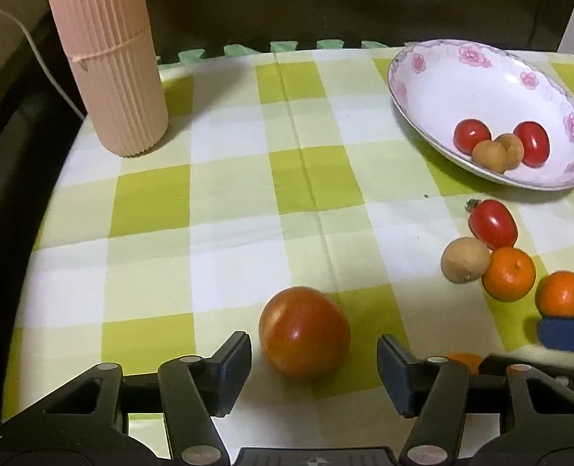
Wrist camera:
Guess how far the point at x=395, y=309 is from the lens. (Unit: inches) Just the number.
8.0
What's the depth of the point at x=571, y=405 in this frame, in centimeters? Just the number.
6.1
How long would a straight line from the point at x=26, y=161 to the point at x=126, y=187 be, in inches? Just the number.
4.2
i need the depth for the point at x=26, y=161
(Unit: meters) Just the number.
0.262
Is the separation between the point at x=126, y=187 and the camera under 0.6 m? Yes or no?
Yes.
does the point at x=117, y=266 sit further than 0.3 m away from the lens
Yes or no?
No.
